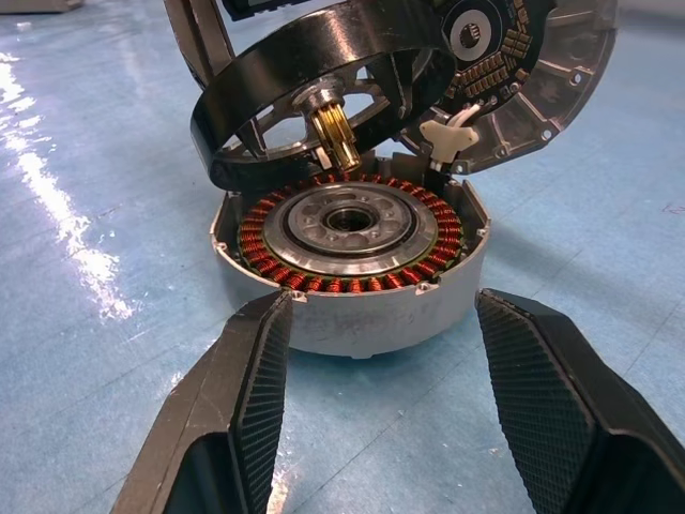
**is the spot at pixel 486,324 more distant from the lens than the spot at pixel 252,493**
Yep

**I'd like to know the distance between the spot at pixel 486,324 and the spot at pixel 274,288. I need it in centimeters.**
5.7 cm

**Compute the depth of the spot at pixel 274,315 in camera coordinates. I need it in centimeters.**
8.7 cm

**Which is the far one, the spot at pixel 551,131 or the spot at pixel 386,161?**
The spot at pixel 386,161

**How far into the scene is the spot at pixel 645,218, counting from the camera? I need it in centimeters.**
19.7 cm

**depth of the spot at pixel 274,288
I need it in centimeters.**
12.0 cm

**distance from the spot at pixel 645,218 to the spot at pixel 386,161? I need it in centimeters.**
12.7 cm

